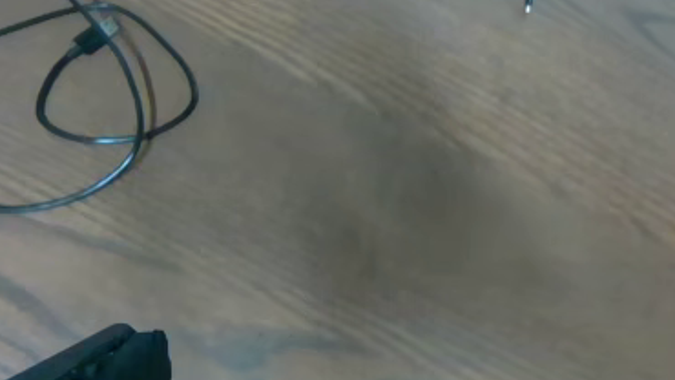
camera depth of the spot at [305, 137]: 48.3 centimetres.
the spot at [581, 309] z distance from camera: 45.4 centimetres.
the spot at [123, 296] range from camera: 42.3 centimetres.
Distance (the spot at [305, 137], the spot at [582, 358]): 27.7 centimetres.
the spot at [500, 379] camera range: 42.8 centimetres.
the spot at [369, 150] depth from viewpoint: 48.6 centimetres.
